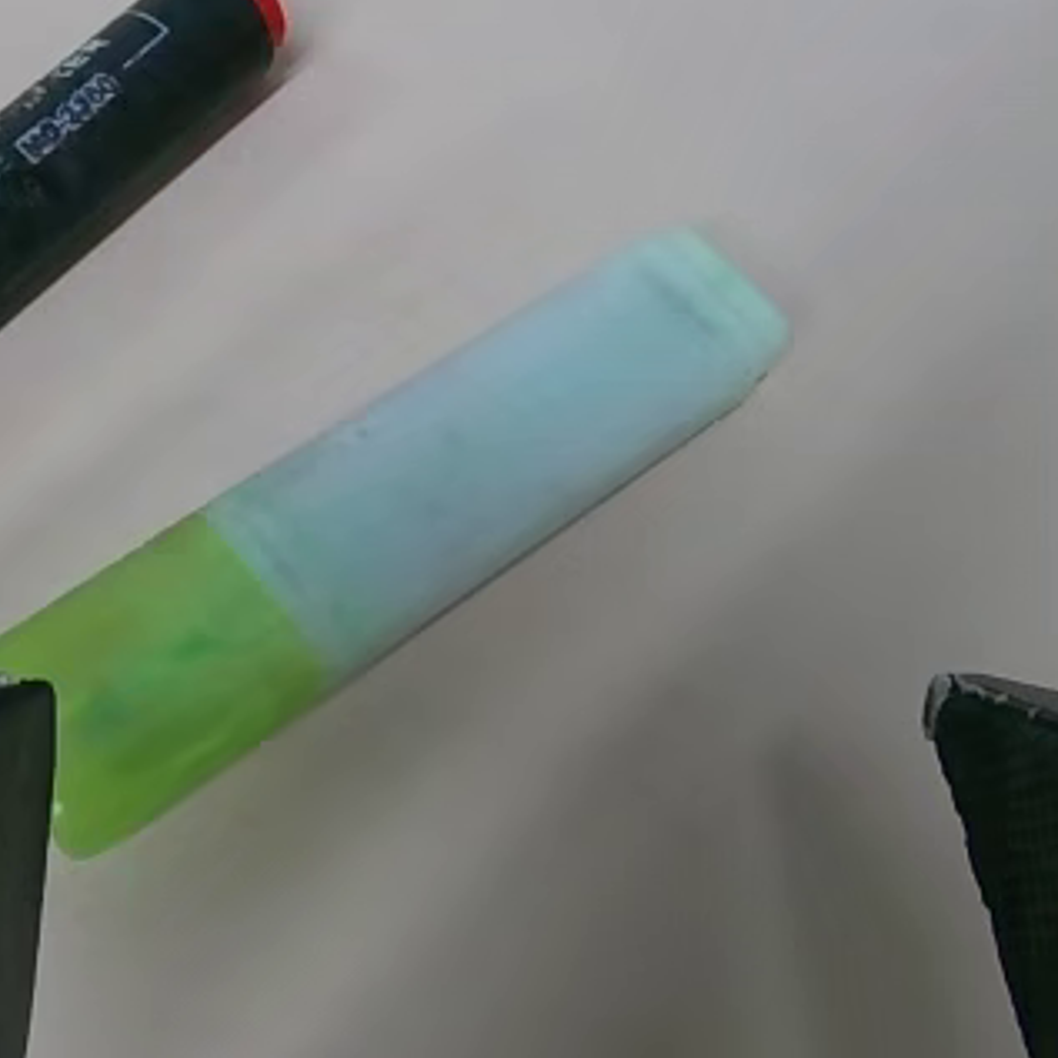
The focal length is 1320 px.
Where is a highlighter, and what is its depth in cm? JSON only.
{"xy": [208, 639], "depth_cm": 13.0}
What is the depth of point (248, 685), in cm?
12.9
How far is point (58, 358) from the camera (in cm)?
16.1
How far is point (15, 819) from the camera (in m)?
0.09
